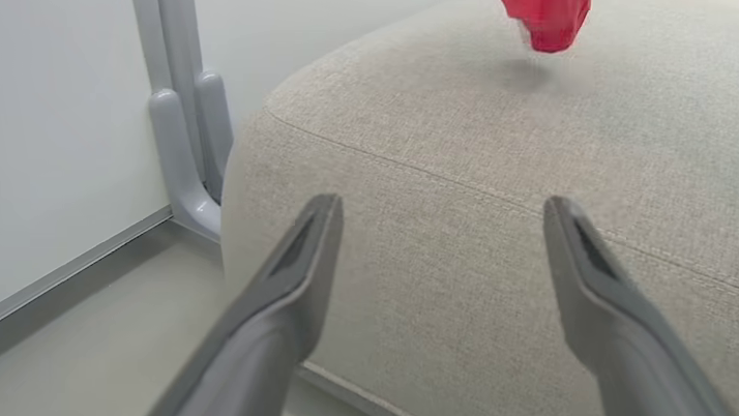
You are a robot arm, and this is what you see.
what depth is the spot at (721, 179) at
A) 46.8 inches
B) 92.0 inches
C) 23.8 inches
D) 12.1 inches
Answer: D
Estimate the true distance between the spot at (28, 27) and the spot at (139, 135).
A) 11.6 inches
B) 3.7 inches
C) 6.6 inches
Answer: C
How far does the camera sit from the spot at (209, 42)?
A) 26.5 inches
B) 12.5 inches
Answer: A
